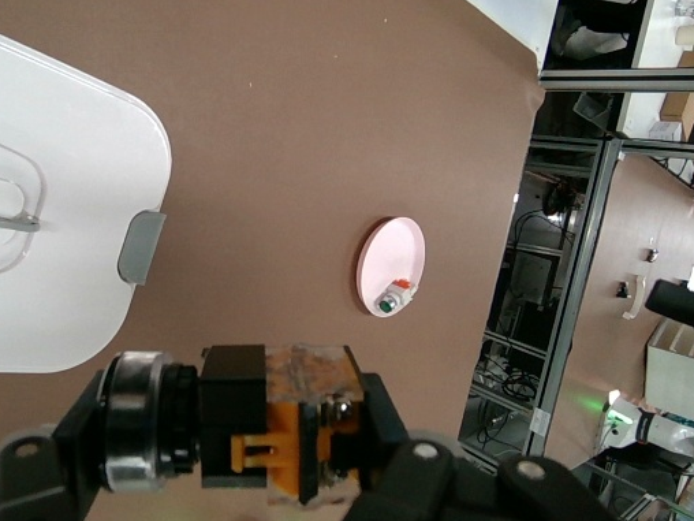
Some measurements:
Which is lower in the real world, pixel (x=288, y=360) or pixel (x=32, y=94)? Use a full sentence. Of pixel (x=288, y=360) and pixel (x=32, y=94), pixel (x=32, y=94) is lower.
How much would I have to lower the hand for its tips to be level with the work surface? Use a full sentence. The tool tip's height over the work surface is 440 millimetres.
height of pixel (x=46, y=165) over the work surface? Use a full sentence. Relative to the work surface, the height of pixel (x=46, y=165) is 150 millimetres.
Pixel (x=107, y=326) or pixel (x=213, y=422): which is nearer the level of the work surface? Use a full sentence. Of pixel (x=107, y=326) and pixel (x=213, y=422), pixel (x=107, y=326) is lower.
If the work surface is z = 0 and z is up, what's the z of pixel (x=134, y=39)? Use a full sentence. Pixel (x=134, y=39) is 0 millimetres above the work surface.
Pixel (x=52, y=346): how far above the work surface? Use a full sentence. Measured up from the work surface, pixel (x=52, y=346) is at 147 millimetres.
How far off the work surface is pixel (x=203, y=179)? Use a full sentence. Pixel (x=203, y=179) is 0 millimetres above the work surface.
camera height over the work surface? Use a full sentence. The camera is 559 millimetres above the work surface.
